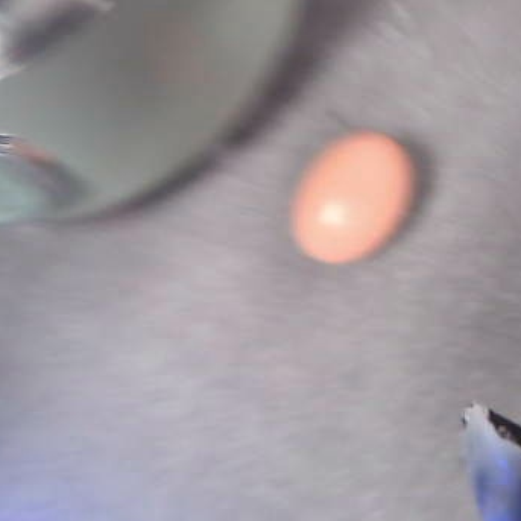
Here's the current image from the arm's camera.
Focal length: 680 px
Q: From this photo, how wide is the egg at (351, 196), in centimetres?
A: 6 cm.
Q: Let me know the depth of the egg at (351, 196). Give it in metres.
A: 0.28 m.
